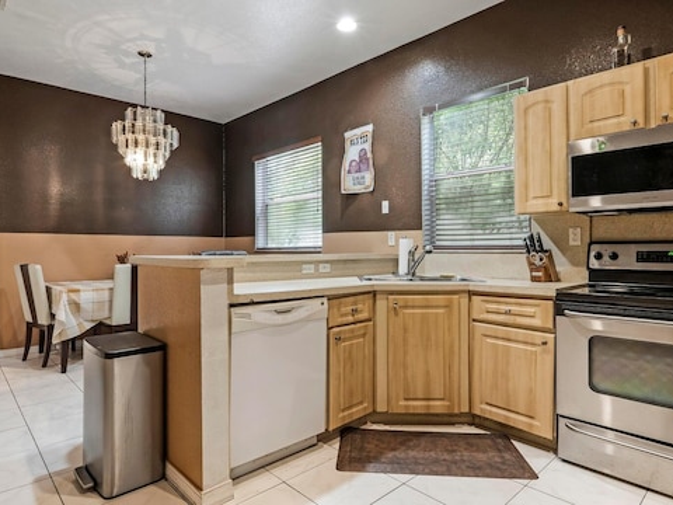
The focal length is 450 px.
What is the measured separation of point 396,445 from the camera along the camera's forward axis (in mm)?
2511

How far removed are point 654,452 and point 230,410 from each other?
1931 mm

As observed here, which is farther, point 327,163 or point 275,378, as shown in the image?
point 327,163

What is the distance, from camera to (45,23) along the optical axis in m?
3.36

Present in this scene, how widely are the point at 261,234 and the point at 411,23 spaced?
2926mm

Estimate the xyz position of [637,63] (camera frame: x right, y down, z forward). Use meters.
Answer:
(1.52, -0.95, 2.25)

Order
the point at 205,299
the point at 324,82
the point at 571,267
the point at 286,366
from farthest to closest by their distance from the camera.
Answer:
the point at 324,82 → the point at 571,267 → the point at 286,366 → the point at 205,299

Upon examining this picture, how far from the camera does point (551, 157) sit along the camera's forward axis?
2.57m

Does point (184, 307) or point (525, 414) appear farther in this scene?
point (525, 414)

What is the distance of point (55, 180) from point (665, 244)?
5270 millimetres

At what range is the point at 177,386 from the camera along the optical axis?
208 centimetres

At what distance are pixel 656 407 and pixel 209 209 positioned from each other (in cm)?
508

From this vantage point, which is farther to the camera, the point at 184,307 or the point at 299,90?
the point at 299,90

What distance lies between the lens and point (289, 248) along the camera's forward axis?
16.4 feet

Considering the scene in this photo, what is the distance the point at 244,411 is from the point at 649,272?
2252 mm

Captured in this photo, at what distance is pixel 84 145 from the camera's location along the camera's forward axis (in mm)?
4835

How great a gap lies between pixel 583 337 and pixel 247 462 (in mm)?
1766

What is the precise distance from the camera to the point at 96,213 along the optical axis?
4.92 meters

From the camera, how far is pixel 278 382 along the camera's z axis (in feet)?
7.30

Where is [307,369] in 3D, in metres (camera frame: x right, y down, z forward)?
(-0.15, 0.62, 2.35)

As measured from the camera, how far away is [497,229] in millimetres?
3152

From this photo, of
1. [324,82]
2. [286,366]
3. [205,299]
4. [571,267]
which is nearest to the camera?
[205,299]

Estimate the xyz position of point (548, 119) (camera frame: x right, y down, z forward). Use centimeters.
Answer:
(123, -77, 258)
